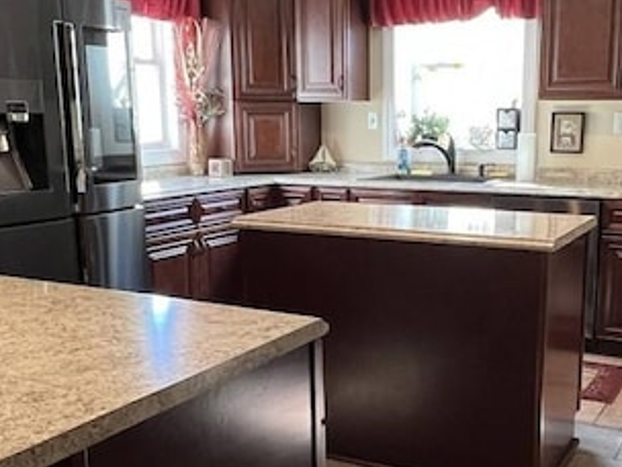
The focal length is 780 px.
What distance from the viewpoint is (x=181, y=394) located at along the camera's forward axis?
1.17 metres

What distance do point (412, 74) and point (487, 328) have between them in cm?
288

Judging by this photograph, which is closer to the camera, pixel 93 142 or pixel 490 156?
pixel 93 142

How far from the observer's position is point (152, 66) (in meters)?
5.01

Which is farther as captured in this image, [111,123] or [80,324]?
[111,123]

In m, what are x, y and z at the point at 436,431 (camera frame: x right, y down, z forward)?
(0.44, 0.69, 2.65)

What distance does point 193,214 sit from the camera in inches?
171

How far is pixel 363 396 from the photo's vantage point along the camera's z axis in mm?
2776

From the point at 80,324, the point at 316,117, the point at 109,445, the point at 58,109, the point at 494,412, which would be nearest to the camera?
the point at 109,445

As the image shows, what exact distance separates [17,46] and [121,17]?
593 millimetres

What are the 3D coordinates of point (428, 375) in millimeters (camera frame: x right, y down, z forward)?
(403, 487, 2617)

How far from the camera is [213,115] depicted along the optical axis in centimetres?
509

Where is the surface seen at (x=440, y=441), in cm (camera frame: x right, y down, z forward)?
(45, 72, 265)

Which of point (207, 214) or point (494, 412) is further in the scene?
point (207, 214)

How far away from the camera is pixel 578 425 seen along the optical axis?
3.11 meters

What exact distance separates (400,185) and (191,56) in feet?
5.22

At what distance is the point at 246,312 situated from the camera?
1562mm

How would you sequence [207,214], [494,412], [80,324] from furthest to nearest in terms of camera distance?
[207,214] → [494,412] → [80,324]

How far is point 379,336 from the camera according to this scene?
8.86 feet

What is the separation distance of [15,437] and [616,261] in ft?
11.3

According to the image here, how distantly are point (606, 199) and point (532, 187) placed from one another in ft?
1.39

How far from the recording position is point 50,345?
1.38 meters

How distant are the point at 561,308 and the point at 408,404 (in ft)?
2.07
